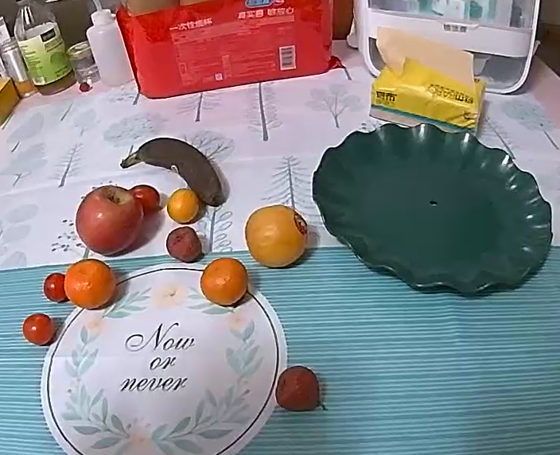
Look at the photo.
Need depth of point [515, 138] from the camera.
(A) 24 cm
(B) 87 cm
(C) 37 cm
(D) 57 cm
-> D
What is the distance between the camera and point [355, 270]?
(A) 29 cm
(B) 60 cm
(C) 42 cm
(D) 21 cm
-> C
Which lies at a shorter distance from the camera: point [111, 282] or point [53, 409]?
(A) point [111, 282]
(B) point [53, 409]
-> B
